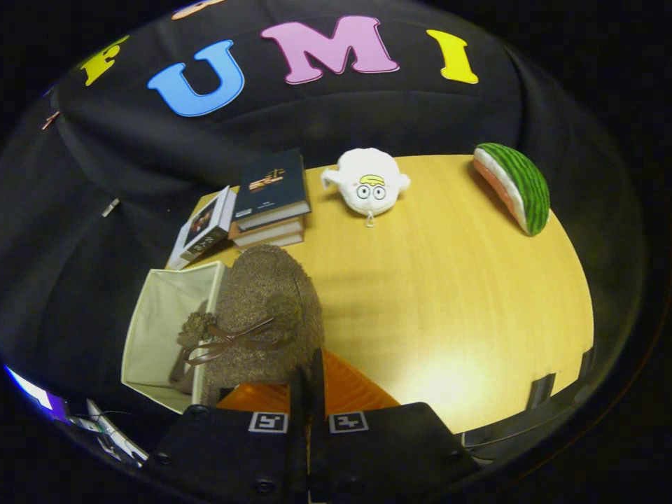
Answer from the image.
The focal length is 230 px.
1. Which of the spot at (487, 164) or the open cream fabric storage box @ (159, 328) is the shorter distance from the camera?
open cream fabric storage box @ (159, 328)
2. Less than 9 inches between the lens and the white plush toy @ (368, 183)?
no
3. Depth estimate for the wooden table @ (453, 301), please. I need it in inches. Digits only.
14.1
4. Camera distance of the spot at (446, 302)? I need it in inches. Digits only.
14.2
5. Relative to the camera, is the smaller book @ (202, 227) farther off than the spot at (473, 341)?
yes
